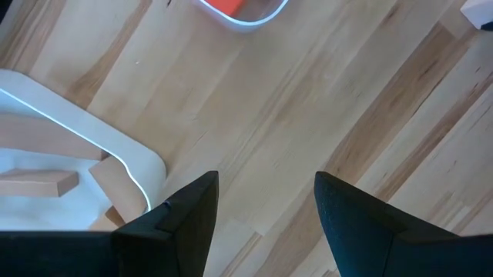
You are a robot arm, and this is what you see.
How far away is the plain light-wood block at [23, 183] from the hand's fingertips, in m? 0.236
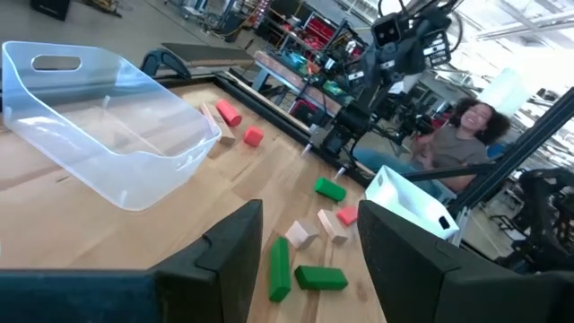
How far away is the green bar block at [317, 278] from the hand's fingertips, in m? 0.280
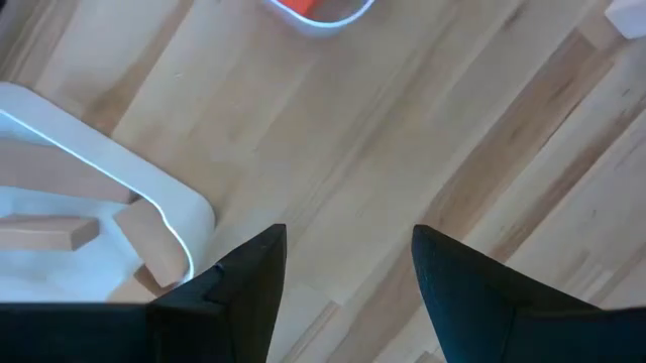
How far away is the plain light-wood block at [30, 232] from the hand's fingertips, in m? 0.233
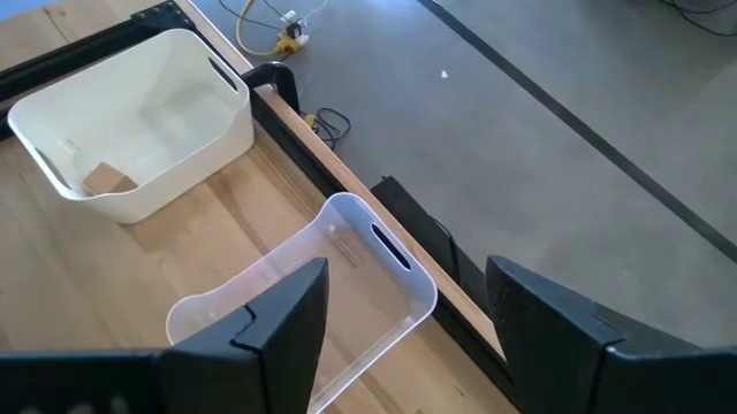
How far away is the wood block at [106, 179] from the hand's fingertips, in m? 0.403
